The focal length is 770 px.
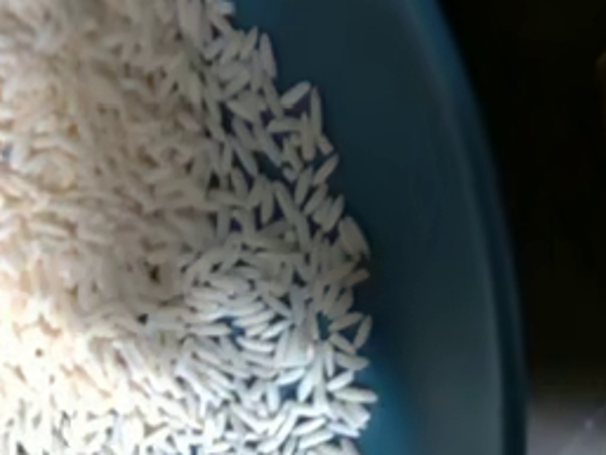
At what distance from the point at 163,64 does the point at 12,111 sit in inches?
1.06

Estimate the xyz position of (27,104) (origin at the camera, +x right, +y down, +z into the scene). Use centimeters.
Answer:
(-4.3, -1.9, 12.7)

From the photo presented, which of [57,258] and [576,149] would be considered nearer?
[576,149]

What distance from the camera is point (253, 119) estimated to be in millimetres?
118

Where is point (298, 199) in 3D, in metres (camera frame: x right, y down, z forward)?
(0.000, -0.004, 0.118)

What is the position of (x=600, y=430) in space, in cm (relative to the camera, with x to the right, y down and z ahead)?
(4.6, 3.1, 11.3)

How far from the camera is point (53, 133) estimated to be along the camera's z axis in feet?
0.417

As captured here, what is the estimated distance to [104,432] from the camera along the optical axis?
0.452ft

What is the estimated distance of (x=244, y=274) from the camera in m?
0.123

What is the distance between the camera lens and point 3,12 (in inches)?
4.96

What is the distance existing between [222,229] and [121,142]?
0.021m

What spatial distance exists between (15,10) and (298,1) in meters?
0.047

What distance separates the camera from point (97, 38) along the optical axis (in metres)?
0.122

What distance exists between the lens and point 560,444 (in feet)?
0.380

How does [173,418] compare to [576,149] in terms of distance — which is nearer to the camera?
[576,149]

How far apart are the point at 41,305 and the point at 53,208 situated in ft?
0.058

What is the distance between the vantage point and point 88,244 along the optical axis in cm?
13.0

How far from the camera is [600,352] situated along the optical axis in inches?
4.39

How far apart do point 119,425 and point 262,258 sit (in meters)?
0.042

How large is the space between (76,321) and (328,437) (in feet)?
0.154
